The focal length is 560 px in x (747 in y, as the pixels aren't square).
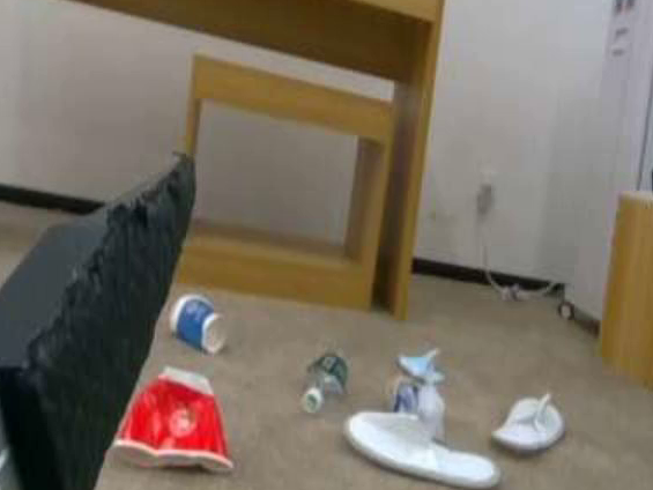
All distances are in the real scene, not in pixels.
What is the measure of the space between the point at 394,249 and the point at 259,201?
73.2 centimetres

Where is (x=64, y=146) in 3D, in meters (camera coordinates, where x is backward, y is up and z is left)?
(-2.170, 0.283, 0.974)

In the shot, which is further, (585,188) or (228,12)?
(585,188)

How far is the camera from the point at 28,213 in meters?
2.077

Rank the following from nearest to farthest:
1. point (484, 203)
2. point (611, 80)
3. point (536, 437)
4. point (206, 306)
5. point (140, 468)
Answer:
point (140, 468) → point (536, 437) → point (206, 306) → point (611, 80) → point (484, 203)

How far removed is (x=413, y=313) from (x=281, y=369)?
69.5cm

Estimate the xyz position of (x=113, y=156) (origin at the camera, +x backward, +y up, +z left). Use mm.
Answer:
(-2200, 258, 804)

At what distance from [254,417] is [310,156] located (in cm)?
136.4

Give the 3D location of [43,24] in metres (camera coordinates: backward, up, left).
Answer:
(-2.116, 0.614, 1.039)

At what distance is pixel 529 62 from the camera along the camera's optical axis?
238.7 cm

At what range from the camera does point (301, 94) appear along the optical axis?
5.392 ft

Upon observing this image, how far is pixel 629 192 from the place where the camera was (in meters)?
1.871

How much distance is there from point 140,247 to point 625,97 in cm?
217.4

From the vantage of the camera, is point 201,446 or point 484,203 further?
point 484,203

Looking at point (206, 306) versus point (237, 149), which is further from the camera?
point (237, 149)

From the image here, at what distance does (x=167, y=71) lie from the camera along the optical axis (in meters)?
2.196

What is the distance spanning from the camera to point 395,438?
98.0 centimetres

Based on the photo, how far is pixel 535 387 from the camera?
1422mm

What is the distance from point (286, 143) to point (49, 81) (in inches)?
34.90

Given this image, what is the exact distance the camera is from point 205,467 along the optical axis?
34.16 inches

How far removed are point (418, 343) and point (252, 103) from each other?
2.298 ft

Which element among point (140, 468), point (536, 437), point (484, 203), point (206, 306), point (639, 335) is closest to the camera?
point (140, 468)

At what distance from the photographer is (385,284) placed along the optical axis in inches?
71.58
